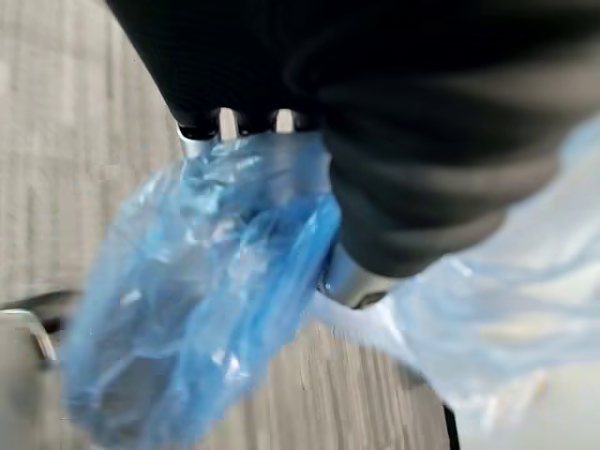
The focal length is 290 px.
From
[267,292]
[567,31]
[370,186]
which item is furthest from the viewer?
[267,292]

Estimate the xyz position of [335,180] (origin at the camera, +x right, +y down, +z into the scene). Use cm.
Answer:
(0.7, -1.5, 7.0)

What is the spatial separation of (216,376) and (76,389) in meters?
0.066

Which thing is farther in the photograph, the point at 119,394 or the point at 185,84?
the point at 119,394

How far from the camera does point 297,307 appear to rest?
12.1cm

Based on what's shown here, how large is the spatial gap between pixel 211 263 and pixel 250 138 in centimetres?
5.5

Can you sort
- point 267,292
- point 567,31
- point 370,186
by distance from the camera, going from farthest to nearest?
point 267,292 > point 370,186 > point 567,31

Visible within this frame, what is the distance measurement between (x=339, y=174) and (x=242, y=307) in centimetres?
7.5

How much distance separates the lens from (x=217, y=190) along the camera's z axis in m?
0.124

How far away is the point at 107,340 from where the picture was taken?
13.3 centimetres

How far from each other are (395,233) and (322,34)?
0.042m

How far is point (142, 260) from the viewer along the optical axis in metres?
0.133

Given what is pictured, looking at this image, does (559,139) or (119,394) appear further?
(119,394)

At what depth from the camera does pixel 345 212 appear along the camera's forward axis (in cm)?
7.4

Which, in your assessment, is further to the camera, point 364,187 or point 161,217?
point 161,217

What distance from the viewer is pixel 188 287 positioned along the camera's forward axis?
0.425 ft

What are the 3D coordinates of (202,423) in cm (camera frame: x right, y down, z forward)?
(-4.7, 8.1, 13.2)

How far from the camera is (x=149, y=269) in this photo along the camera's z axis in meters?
0.132

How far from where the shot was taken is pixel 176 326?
12.9cm

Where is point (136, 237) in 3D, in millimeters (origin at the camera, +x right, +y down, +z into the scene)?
(-76, -2, 132)

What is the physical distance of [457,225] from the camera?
61mm

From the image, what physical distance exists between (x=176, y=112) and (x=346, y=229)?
69 millimetres

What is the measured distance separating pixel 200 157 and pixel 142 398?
0.362 feet
